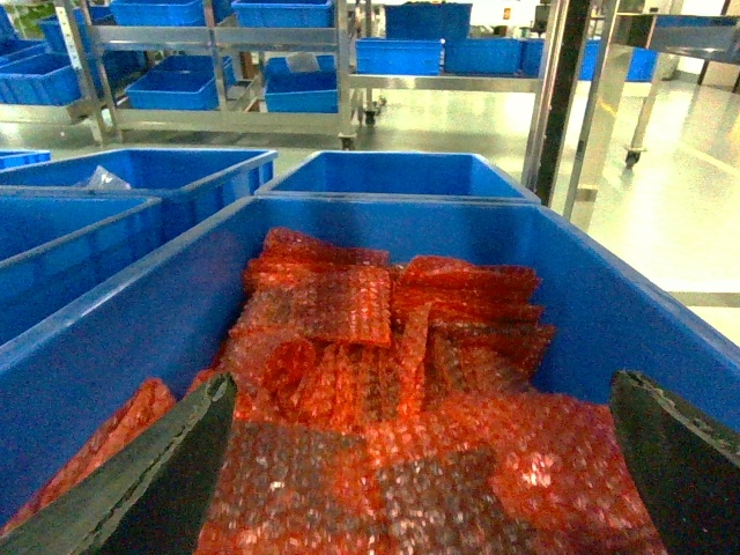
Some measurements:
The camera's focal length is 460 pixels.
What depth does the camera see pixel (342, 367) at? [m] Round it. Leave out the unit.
0.35
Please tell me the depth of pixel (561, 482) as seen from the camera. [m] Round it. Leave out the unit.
0.24
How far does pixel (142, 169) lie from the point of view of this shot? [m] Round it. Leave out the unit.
1.01
